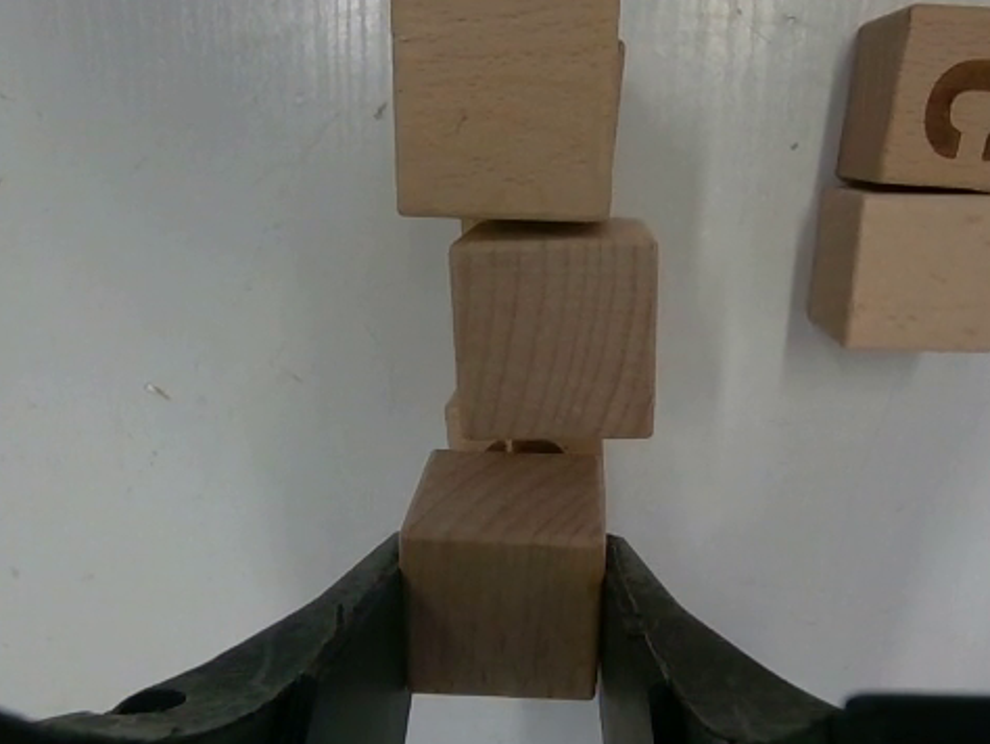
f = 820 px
Question: Would someone who claims the plain light-tan wooden cube at <911, 266> lies left of the image centre be mistaken?
Answer: Yes.

Question: Counting pixel columns from the left edge, does the plain light-tan wooden cube at <911, 266> sit in a higher-numbered column than the plain block at <554, 301>?
Answer: Yes.

